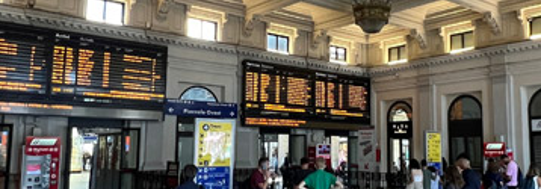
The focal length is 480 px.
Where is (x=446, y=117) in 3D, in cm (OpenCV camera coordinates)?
(588, 75, 1532)

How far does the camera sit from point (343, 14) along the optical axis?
1496cm

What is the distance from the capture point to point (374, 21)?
10.1 meters

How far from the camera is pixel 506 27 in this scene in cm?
1361

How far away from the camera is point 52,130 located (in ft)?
38.7

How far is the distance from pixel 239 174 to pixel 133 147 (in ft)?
9.40

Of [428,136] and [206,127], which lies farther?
[428,136]

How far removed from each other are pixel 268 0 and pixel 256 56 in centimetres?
192

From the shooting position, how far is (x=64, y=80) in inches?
452

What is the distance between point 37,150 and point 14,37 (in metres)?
2.48

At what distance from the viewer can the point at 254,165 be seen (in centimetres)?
1439

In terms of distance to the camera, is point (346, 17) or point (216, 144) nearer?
point (216, 144)

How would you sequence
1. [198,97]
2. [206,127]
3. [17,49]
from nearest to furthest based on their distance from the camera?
[206,127] → [17,49] → [198,97]

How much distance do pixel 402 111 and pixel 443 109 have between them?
6.06 feet

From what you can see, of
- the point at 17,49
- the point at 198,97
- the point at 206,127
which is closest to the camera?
the point at 206,127

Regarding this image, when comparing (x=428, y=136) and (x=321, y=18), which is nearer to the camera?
(x=428, y=136)

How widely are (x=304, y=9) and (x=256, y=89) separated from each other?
10.5 ft

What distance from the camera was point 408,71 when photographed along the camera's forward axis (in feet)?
54.1

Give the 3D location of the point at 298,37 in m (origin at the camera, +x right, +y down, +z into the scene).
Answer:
(1.01, -1.91, 16.14)

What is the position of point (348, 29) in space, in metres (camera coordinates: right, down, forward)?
(2.83, -2.30, 16.92)

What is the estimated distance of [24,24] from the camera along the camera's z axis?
445 inches

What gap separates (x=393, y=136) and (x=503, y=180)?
982 cm

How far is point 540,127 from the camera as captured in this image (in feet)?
41.7
